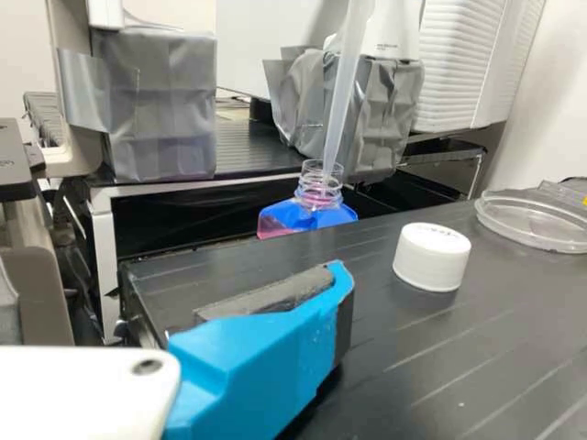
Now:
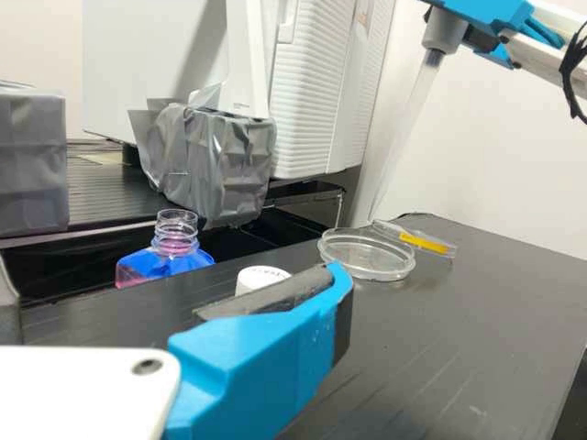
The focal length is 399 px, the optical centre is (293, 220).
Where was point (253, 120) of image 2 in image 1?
[401, 62]
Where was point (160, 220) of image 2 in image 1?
[306, 170]
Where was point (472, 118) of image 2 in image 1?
out of view
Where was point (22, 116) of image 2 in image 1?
[178, 58]
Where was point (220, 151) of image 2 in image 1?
[363, 98]
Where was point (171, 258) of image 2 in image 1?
[315, 210]
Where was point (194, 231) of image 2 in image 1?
[339, 184]
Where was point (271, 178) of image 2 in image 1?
[411, 131]
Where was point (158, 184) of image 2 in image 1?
[289, 138]
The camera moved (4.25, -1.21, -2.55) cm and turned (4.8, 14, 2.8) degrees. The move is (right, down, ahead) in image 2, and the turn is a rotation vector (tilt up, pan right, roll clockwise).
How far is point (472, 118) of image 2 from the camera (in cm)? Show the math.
Match in image 1: out of view, so can't triangulate
Depth ≈ 68.4 cm
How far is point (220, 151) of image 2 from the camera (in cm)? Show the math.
Match in image 1: (363, 98)
Lens distortion: small
With the camera's turn undone = (363, 98) rotated by (-4.8, -14, -2.8) degrees = (259, 134)
Shift in x = 259 - 220 = 39 px
Pixels from centre = 259 - 293 = -34 px
Depth = (focal length · move right - pixels from centre · move ahead) / shift = (399 · 4.25 - (-34) · (-2.55)) / 39 = (1695.75 - 86.7) / 39 = 1609.05 / 39 = 41.3 cm
